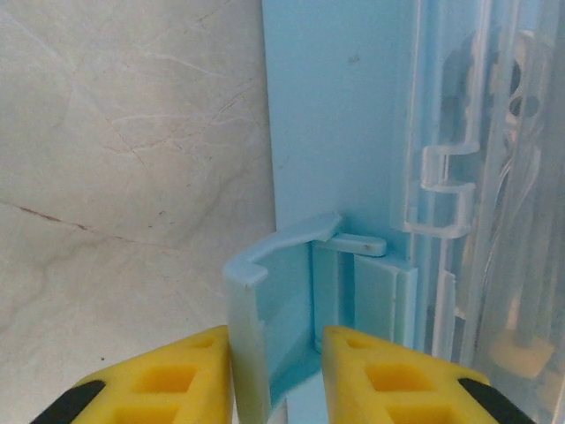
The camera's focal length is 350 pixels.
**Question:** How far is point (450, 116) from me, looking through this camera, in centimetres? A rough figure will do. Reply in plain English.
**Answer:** Around 8cm.

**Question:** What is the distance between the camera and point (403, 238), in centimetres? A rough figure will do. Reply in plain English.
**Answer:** The depth is 9cm.

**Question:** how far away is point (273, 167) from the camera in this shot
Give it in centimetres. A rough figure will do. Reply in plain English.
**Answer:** Point (273, 167) sits about 14cm away.

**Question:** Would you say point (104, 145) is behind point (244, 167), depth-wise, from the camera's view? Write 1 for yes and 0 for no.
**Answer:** 0

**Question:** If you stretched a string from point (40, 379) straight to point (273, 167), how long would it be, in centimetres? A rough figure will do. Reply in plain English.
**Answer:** My estimate is 11cm.

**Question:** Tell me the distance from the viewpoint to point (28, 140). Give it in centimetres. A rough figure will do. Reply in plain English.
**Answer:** It's roughly 9cm from the lens.

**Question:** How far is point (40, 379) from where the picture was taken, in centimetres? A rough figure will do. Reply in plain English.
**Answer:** About 11cm.

